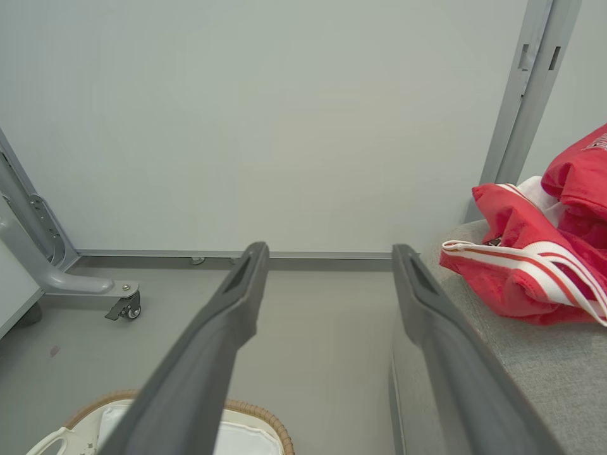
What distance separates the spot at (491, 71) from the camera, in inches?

Approximately 20.4 in

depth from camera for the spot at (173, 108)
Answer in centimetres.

Approximately 61.8 cm

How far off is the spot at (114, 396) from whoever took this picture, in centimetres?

Approximately 41.9 cm

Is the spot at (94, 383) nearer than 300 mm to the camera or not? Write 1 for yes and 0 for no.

0

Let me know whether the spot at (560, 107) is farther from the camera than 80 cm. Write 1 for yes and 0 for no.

0

